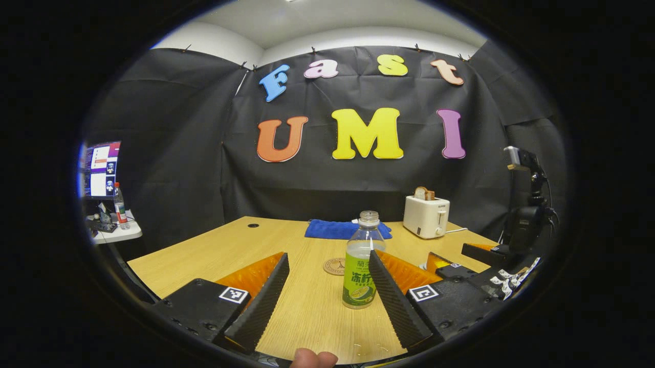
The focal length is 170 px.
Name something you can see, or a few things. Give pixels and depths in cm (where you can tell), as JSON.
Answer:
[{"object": "clear bottle", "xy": [361, 266]}, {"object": "monitor", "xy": [100, 171]}, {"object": "round coaster", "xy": [335, 266], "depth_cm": 34.8}]

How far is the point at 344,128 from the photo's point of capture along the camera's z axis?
27.90 inches

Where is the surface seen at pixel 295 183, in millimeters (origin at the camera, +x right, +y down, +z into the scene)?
(-149, -17, 736)

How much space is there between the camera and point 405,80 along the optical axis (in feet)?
2.098

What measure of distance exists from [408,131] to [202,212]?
1.116 m

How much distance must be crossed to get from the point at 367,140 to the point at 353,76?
461mm

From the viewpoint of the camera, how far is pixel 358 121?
27.47 inches

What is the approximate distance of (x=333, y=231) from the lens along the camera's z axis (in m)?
0.572

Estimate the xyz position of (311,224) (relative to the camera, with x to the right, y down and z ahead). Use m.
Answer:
(-0.062, 0.175, 0.631)

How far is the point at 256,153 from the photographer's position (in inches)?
30.44

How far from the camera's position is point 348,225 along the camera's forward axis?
0.612 metres

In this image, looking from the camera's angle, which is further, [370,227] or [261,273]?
[370,227]

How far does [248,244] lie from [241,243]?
0.029 m

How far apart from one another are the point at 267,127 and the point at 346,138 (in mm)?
434

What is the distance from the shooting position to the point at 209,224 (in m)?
0.670

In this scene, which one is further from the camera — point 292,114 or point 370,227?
point 292,114

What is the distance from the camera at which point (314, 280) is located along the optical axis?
11.47 inches

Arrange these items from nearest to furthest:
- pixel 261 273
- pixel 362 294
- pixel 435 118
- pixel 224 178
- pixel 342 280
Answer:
pixel 261 273 → pixel 362 294 → pixel 342 280 → pixel 435 118 → pixel 224 178
